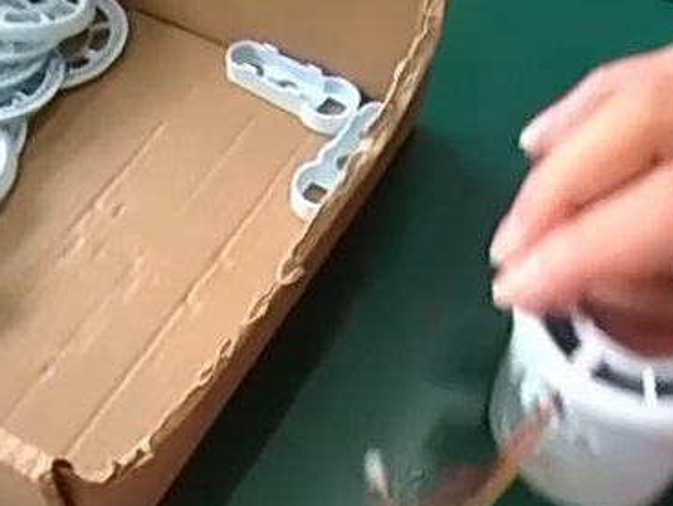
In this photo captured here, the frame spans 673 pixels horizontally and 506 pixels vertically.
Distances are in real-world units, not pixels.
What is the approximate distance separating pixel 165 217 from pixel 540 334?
13.2cm

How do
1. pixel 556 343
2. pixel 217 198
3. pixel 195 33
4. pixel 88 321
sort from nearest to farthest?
1. pixel 556 343
2. pixel 88 321
3. pixel 217 198
4. pixel 195 33

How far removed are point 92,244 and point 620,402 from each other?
16.4cm

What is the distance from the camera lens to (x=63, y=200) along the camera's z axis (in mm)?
341

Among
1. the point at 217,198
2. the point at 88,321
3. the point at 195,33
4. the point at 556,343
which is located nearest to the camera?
the point at 556,343

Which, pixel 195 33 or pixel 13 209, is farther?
pixel 195 33

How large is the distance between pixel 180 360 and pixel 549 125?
0.120 meters

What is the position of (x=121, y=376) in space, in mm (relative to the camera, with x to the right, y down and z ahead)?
(-61, 35, 303)

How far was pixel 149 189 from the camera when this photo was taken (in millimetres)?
346

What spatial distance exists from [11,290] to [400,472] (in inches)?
4.94

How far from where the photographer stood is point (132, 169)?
350 millimetres

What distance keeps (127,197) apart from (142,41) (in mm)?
73

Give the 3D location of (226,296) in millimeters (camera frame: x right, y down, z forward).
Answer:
(-34, 13, 328)

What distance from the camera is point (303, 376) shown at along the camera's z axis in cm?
33.0

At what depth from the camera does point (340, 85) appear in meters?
0.369

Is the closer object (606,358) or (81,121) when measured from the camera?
(606,358)

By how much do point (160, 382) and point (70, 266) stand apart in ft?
0.166

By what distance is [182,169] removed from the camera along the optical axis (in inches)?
13.90

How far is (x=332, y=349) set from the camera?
1.109 feet

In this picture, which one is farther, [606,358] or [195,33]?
[195,33]

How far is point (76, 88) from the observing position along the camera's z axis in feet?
1.202

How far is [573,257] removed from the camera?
25.4 cm

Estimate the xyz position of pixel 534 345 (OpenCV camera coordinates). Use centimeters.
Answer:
(4.6, 2.2, 26.2)
